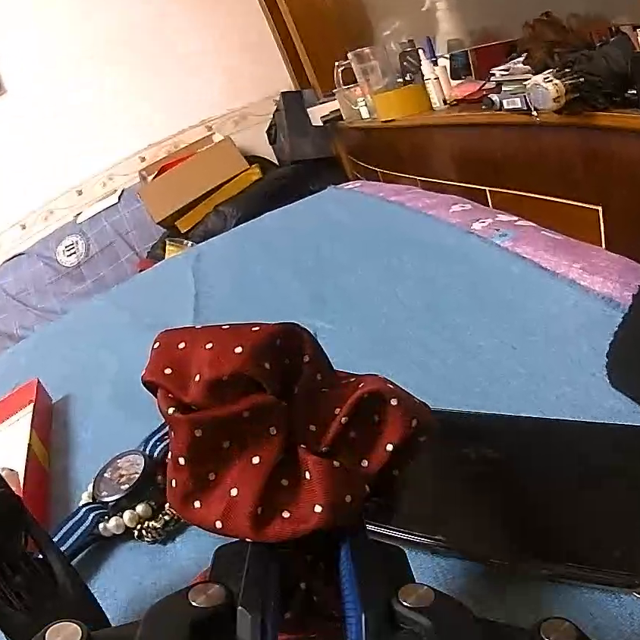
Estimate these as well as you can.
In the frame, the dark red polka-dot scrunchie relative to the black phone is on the left.
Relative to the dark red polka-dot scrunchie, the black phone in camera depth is farther.
